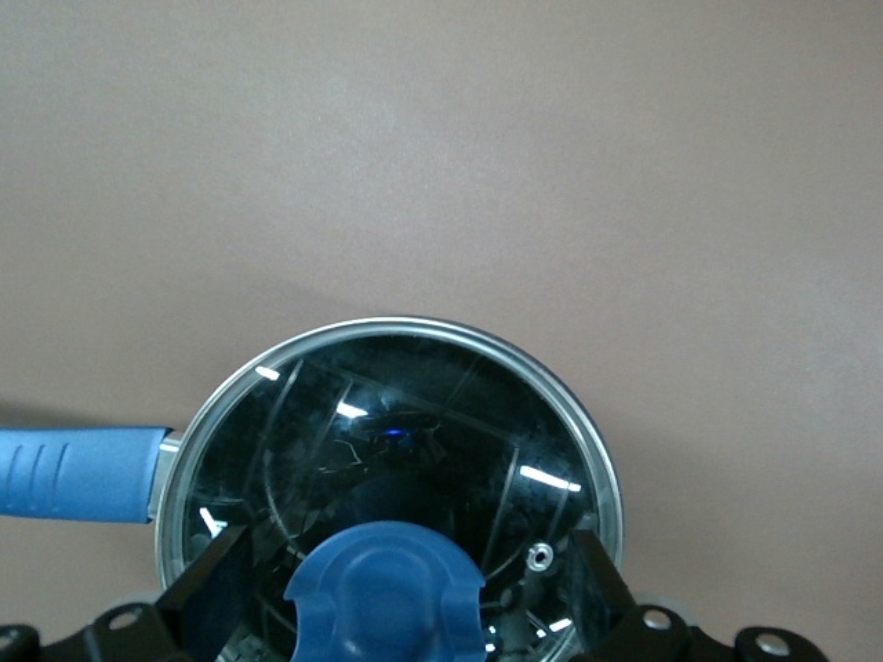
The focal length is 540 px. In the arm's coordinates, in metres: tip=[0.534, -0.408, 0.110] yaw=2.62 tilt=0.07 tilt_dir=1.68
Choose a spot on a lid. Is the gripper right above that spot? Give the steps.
Lid: pixel (428, 424)
Spot straight below the gripper: (412, 539)
Offset right in the picture: about 0.006 m
Offset up in the picture: about 0.024 m
Picture right, in the arm's axes = (cos(yaw), sin(yaw)) = (cos(2.62), sin(2.62)) = (-0.867, 0.498)
Picture up, in the arm's axes = (-sin(yaw), cos(yaw)) = (-0.498, -0.867)
Move = offset right * picture right + offset up * picture up = 0.006 * (-0.867, 0.498) + 0.024 * (-0.498, -0.867) = (-0.017, -0.018) m
New position = tip + move = (0.534, -0.408) + (-0.017, -0.018) = (0.517, -0.426) m
Distance to move = sqrt((-0.017)^2 + (-0.018)^2) = 0.025 m
Lined up (within 0.02 m)? 0.025 >= 0.02, so no
